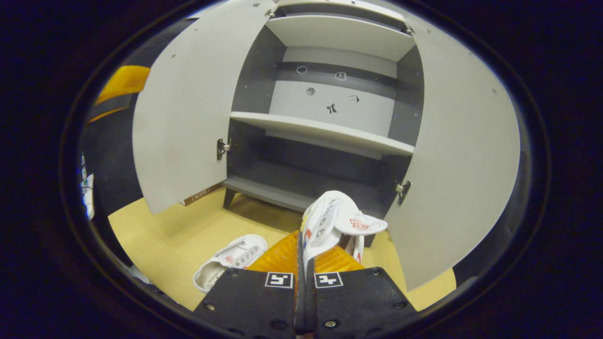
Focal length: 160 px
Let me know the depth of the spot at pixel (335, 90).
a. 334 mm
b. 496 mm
b
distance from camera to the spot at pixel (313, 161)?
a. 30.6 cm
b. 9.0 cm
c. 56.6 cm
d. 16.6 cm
c
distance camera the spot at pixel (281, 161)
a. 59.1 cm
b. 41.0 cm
a
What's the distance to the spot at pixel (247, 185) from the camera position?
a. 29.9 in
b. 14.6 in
b
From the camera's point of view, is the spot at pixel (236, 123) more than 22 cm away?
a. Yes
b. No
a
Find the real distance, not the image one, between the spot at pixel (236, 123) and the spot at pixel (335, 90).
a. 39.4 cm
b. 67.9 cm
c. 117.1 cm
a
